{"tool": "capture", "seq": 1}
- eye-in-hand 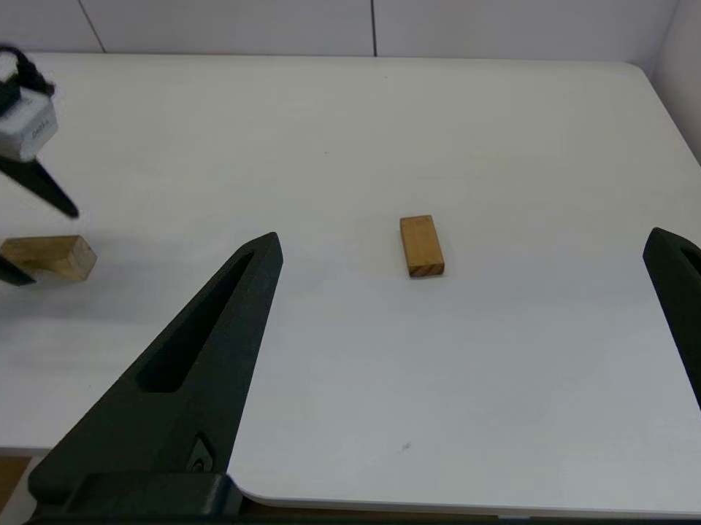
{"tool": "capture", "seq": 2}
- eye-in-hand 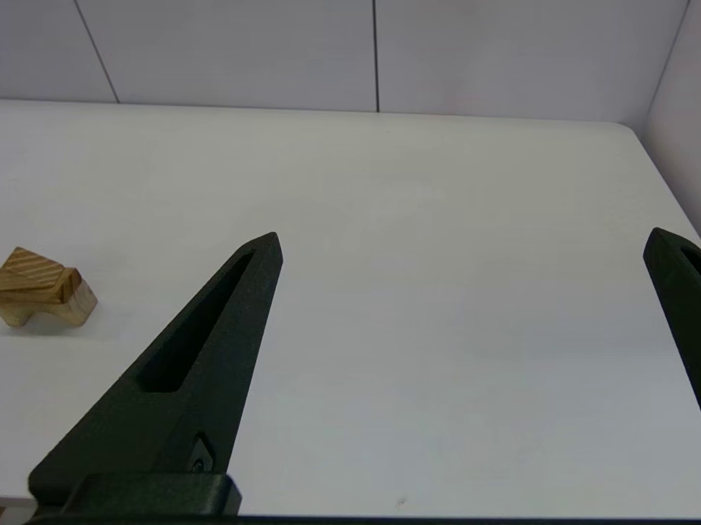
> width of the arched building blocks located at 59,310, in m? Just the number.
0.07
